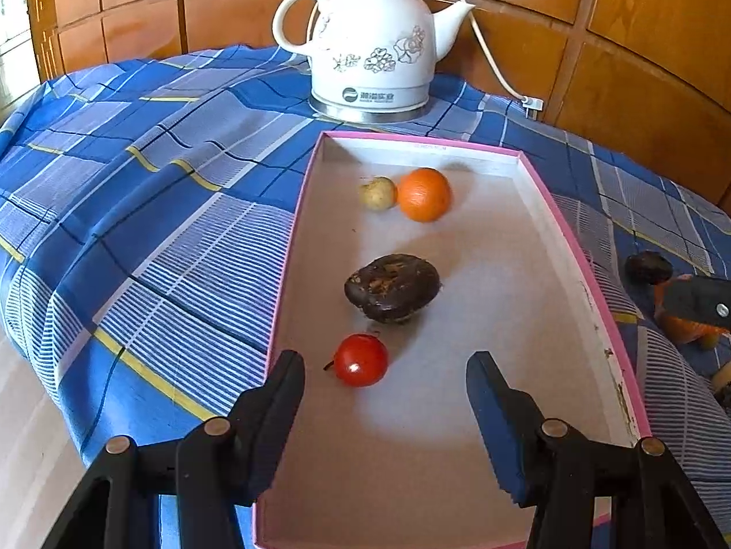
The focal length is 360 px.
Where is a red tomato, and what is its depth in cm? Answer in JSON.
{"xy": [359, 360], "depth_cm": 15.8}
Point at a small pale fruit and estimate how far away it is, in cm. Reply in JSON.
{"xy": [379, 196], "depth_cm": 25.2}
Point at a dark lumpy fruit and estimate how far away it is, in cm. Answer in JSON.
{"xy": [391, 287], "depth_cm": 17.8}
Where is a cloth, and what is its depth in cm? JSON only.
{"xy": [128, 209], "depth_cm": 22.0}
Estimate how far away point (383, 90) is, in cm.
35.4
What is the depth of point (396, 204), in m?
0.272
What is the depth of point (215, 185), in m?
0.276
